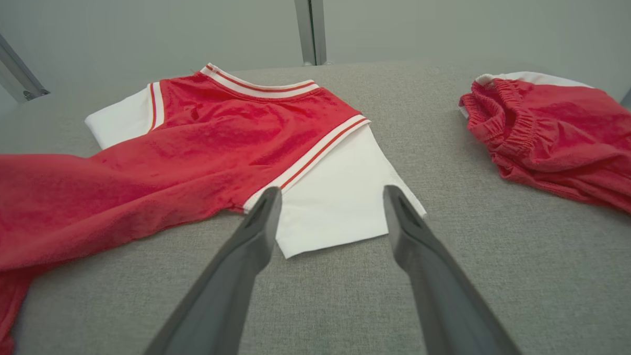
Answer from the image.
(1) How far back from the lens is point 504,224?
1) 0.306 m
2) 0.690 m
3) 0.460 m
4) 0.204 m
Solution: 4)
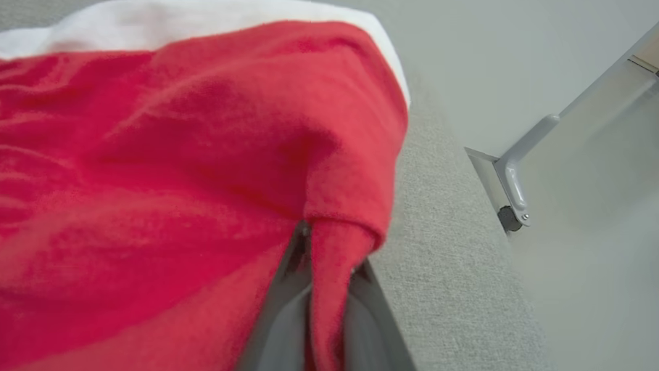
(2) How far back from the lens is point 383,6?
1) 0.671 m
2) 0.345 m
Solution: 1)
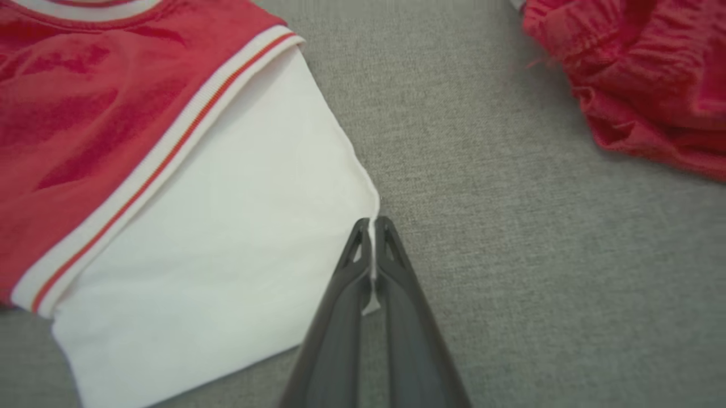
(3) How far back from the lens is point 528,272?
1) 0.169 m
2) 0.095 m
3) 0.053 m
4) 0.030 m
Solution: 2)
